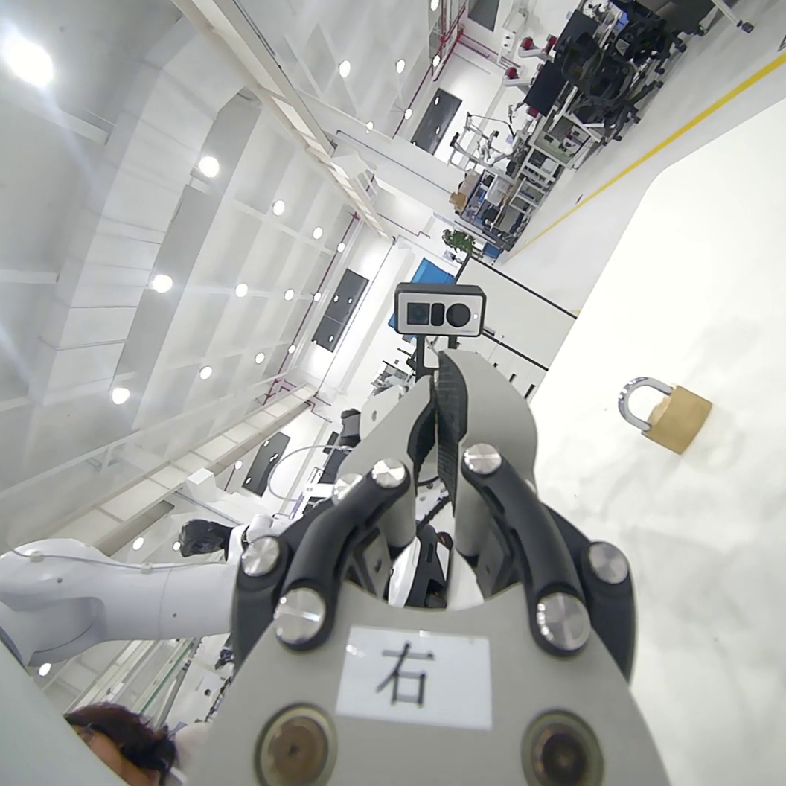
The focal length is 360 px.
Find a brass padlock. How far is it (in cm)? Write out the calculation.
Location: (677, 418)
Edge pixels: (646, 436), (673, 386)
Apparent span = √((673 − 646)² + (436 − 386)²) = 57 px
Real span ≈ 4.1 cm
Depth = focal length × real span / apparent span = 360 × 4.1 / 57 = 25.9 cm
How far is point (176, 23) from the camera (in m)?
2.48
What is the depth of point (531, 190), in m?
5.46
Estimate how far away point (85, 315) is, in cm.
291.7
